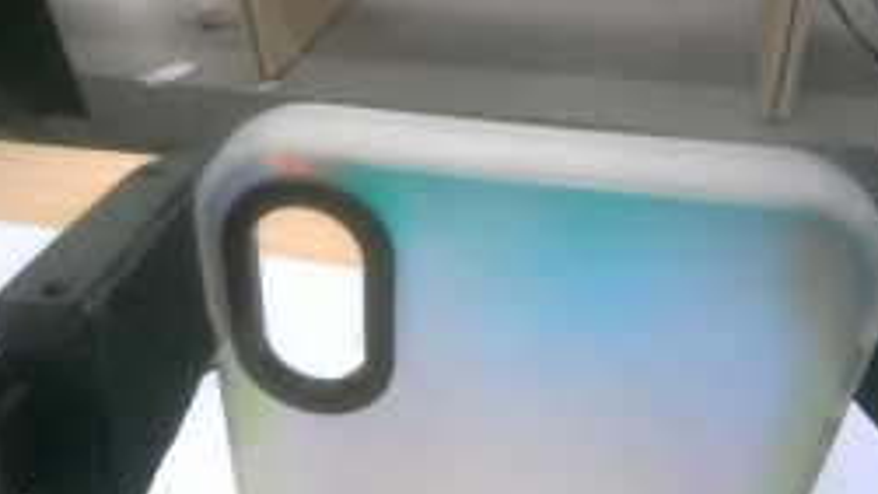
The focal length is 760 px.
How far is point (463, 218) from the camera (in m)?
0.076
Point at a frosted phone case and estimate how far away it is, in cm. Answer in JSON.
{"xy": [638, 299], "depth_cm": 7.8}
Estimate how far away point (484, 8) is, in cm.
220.2
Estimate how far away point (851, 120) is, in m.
1.590
